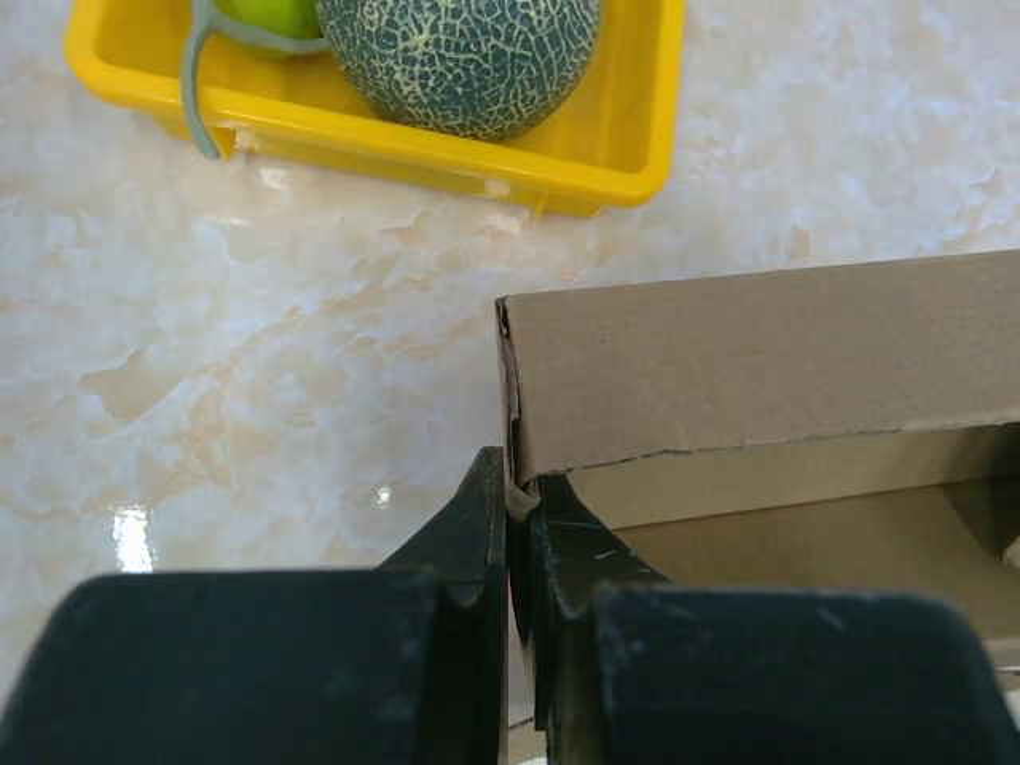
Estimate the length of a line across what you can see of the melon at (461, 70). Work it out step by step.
Physical size ≈ 9.8 cm
Edge pixels: (343, 70), (584, 70)
Size in the image = 584 - 343 = 241 px
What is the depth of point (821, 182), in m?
0.36
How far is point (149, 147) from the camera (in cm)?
29.7
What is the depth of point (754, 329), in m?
0.12
